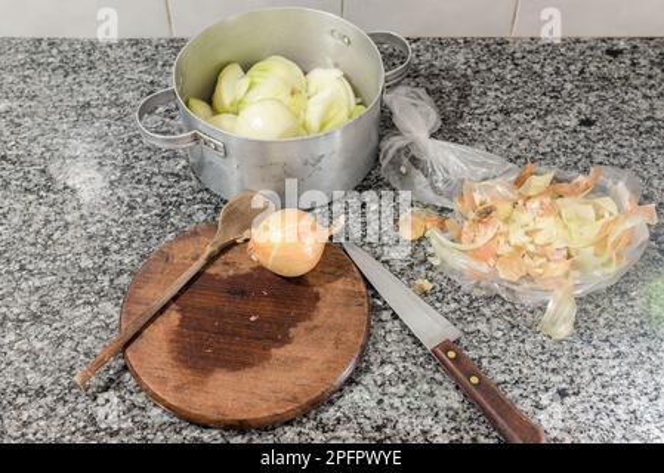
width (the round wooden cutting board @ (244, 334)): 24.3 centimeters
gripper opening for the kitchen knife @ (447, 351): 3.4 centimeters
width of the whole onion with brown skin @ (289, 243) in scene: 6.9 centimeters
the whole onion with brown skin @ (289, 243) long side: 9.6 centimeters
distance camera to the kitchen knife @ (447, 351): 113.3 centimeters
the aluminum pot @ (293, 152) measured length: 30.1 centimeters
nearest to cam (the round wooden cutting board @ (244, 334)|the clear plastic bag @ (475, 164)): the round wooden cutting board
